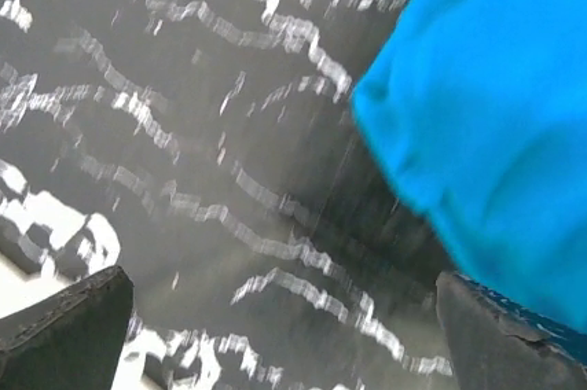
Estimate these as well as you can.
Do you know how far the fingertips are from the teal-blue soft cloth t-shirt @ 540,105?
Around 7.9 cm
